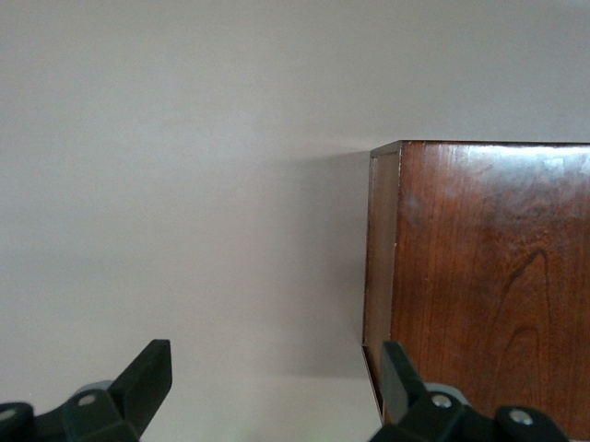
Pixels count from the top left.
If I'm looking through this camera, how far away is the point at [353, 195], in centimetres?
The depth is 60 cm.
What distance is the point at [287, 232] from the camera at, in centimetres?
The depth is 61 cm.
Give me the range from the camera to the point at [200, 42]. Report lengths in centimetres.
Somewhere near 57 cm.
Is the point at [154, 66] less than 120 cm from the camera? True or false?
True.
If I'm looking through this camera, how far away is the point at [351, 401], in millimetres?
That's 652 mm.
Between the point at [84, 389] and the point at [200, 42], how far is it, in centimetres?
59 cm or so.
